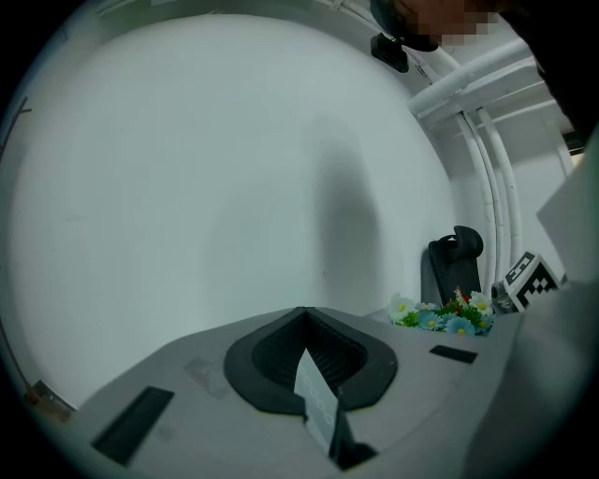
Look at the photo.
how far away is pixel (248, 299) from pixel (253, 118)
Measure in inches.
That's roughly 16.7 in.
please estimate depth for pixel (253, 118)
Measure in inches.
About 10.9 in.
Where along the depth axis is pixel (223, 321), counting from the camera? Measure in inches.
Roughly 9.4 in from the viewpoint.
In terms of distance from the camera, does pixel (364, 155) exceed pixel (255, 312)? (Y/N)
Y.
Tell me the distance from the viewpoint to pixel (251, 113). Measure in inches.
About 10.8 in.
